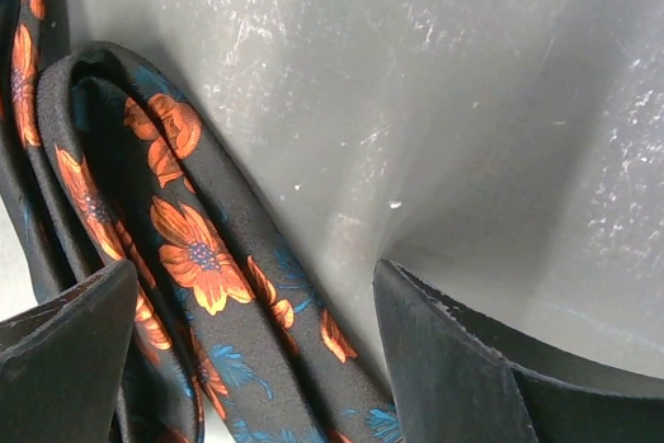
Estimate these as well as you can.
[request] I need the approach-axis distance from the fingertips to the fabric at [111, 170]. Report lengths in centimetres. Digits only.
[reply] 3.5
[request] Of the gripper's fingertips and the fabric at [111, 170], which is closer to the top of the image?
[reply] the fabric at [111, 170]
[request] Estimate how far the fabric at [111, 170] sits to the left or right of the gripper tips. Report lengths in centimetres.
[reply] left: 4.9
